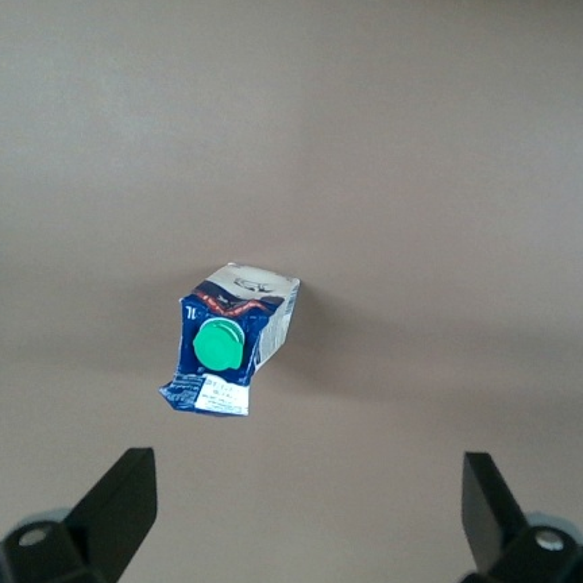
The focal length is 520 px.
The z-distance from the camera to the green cap at x=217, y=343 is 0.343 m.
